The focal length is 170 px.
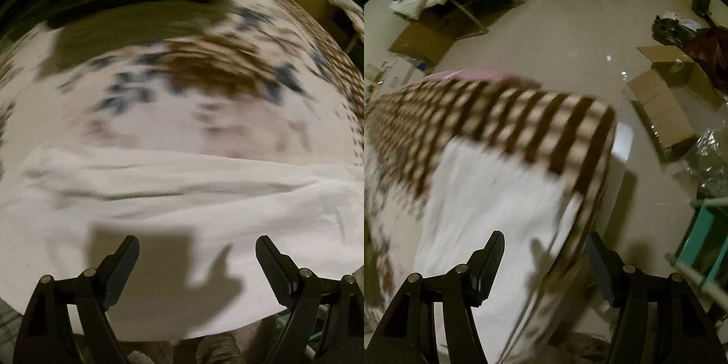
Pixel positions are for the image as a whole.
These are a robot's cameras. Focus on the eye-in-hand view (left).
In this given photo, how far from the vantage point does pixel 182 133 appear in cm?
13.8

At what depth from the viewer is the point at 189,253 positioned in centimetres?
13.3

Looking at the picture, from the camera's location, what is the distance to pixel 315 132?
0.127m

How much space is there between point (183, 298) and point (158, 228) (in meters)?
0.067

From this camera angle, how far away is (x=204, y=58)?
0.485 feet

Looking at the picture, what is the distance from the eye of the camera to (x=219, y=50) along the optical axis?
5.81 inches

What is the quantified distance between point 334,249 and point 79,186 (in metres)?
0.274

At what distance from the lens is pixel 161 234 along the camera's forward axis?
0.446 ft

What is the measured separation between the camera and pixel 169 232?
13.6 cm

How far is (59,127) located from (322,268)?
1.085 ft

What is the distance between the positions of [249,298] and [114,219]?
5.68 inches

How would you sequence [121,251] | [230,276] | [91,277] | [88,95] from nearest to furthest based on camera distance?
[91,277], [121,251], [230,276], [88,95]

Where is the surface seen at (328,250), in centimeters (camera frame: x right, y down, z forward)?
(15.6, 7.2, 12.2)

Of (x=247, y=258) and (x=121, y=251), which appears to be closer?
(x=121, y=251)

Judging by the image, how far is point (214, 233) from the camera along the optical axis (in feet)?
0.441

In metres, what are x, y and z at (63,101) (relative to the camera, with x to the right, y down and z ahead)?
(-0.147, -0.100, 0.157)

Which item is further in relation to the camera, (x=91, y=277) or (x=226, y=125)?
(x=226, y=125)
